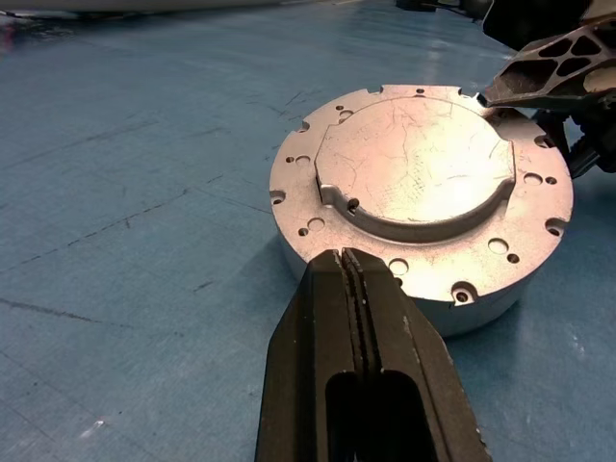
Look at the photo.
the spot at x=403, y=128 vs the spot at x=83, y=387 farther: The spot at x=403, y=128
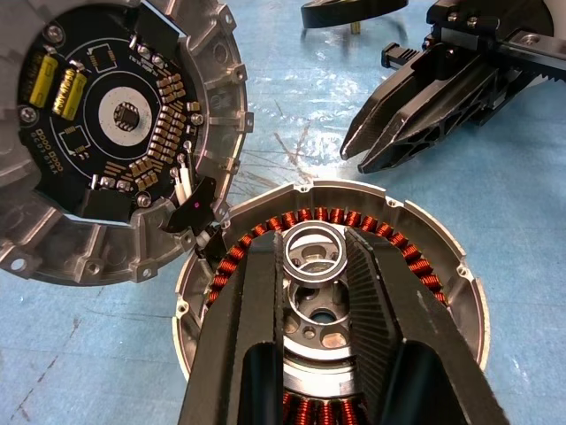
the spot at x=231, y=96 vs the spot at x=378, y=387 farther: The spot at x=231, y=96
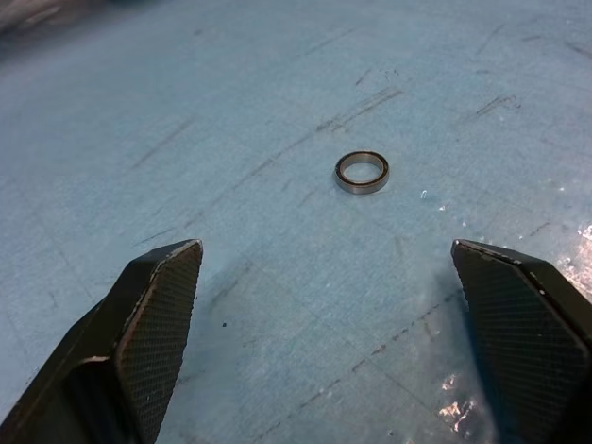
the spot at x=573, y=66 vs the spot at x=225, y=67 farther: The spot at x=225, y=67
